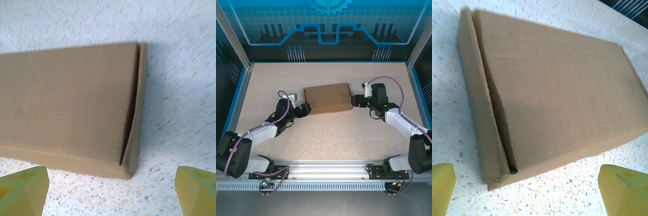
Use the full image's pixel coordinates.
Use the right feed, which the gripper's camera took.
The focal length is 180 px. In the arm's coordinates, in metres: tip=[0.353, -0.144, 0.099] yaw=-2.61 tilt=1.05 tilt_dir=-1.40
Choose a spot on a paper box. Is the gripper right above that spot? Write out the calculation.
Paper box: pixel (560, 95)
Spot straight below the gripper: (475, 182)
Gap right in the picture ≈ 0.059 m
Gap up in the picture ≈ 0.083 m
Picture right, in the arm's axes = (cos(yaw), sin(yaw)) = (cos(-2.61), sin(-2.61)) = (-0.862, -0.507)
Picture up, in the arm's axes = (-sin(yaw), cos(yaw)) = (0.507, -0.862)
Move = gap right × picture right + gap up × picture up = 0.059 × (-0.862, -0.507) + 0.083 × (0.507, -0.862) = (-0.009, -0.101) m
Target = tip + move = (0.353, -0.144) + (-0.009, -0.101) = (0.344, -0.245) m
Length of the move = √((-0.009)² + (-0.101)²) = 0.101 m
Lined up (within 0.02 m)? 0.101 ≥ 0.02, so no
